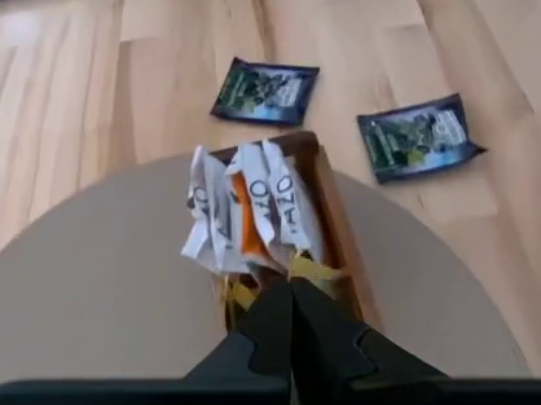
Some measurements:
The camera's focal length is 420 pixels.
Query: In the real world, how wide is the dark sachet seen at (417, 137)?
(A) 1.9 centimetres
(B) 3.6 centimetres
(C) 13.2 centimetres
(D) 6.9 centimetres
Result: D
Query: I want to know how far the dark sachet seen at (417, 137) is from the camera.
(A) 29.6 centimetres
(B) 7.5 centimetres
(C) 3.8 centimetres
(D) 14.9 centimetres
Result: A
